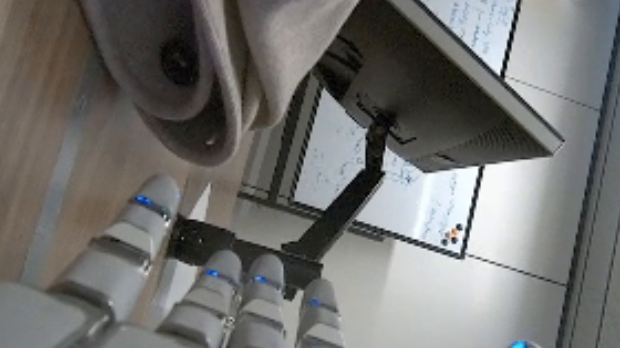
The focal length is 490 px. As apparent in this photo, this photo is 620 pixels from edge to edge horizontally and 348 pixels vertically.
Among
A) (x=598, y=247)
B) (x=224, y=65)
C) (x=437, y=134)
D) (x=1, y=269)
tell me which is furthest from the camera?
(x=598, y=247)

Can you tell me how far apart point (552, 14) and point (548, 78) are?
0.30m

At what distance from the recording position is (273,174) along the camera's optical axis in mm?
2010

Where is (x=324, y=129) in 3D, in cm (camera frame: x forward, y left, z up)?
(203.1, -6.7, 15.6)

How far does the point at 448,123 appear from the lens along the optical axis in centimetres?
75.9

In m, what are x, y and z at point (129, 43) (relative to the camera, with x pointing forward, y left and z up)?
(0.281, 0.095, 0.062)

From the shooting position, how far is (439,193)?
2.02m

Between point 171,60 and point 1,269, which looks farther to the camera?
point 171,60

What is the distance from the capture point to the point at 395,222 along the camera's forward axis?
6.536 feet

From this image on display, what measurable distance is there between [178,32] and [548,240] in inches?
91.30

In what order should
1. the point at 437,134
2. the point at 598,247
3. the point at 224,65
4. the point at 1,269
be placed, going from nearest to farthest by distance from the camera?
the point at 1,269 → the point at 224,65 → the point at 437,134 → the point at 598,247

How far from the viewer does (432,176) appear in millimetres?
2025

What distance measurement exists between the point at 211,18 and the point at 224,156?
85 millimetres

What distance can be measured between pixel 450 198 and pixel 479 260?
0.38 metres

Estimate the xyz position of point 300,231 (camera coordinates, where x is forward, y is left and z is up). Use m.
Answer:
(2.000, 0.034, -0.225)

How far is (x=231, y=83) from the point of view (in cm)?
27.2

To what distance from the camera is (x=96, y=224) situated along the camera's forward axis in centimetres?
31.8

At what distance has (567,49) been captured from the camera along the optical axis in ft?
7.86

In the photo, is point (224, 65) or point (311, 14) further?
point (311, 14)

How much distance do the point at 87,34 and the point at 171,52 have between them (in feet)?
0.19

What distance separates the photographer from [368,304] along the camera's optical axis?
7.003 feet

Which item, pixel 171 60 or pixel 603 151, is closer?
pixel 171 60

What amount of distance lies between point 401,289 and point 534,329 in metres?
0.67
